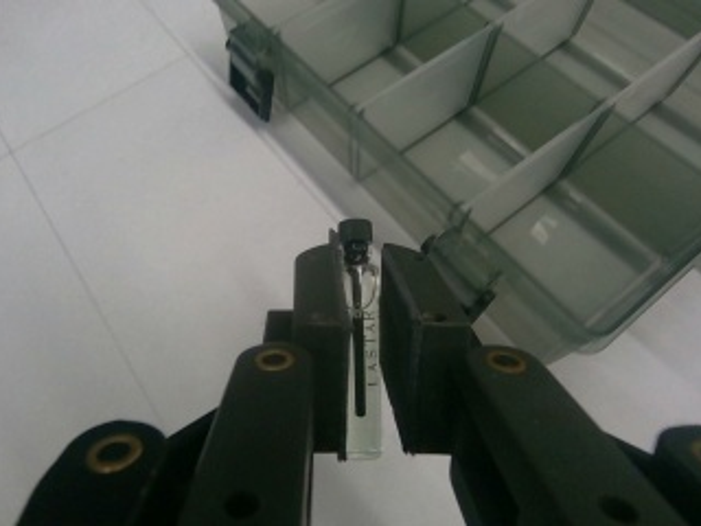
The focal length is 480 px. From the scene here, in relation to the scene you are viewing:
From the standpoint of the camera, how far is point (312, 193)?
19.1 centimetres

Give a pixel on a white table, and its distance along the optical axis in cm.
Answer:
(16, 239), 18.2 cm

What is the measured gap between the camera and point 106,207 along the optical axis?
189 millimetres

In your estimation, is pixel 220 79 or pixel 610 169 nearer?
pixel 610 169

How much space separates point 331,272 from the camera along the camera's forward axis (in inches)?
3.58

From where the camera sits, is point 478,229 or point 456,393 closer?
point 456,393

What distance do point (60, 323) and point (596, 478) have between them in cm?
17.7

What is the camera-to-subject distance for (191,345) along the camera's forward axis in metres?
0.165

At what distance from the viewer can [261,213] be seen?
0.188 metres

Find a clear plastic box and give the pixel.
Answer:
(550, 165)

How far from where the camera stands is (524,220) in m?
0.185

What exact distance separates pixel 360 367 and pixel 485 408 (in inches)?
1.29

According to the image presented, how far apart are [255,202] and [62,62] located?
13.1cm

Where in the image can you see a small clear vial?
(362, 362)

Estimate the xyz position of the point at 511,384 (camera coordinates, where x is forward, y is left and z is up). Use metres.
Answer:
(0.067, -0.022, -0.017)

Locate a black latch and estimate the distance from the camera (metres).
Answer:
(250, 84), 0.193 metres

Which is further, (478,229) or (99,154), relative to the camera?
(99,154)

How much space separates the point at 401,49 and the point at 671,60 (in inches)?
4.10

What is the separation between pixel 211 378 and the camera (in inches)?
6.32

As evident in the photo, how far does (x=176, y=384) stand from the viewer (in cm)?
15.9

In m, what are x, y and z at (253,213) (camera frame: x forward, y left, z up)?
(0.188, 0.039, 0.020)
